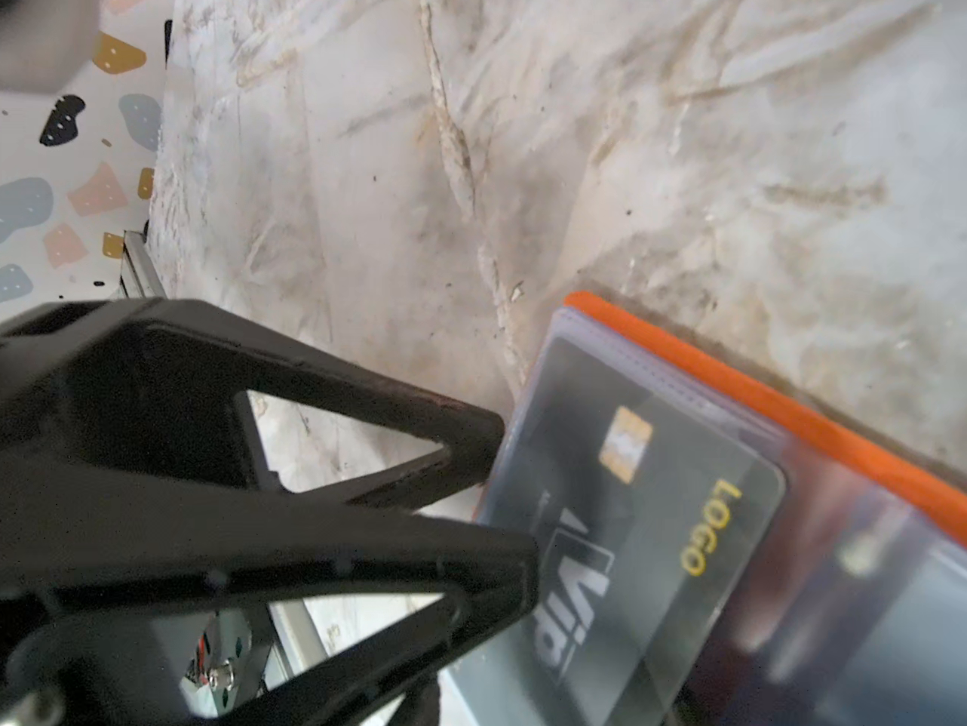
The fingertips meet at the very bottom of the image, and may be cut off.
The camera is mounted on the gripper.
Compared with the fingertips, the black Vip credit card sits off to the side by 18 mm to the right.
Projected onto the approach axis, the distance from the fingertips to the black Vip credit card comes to 11 mm.
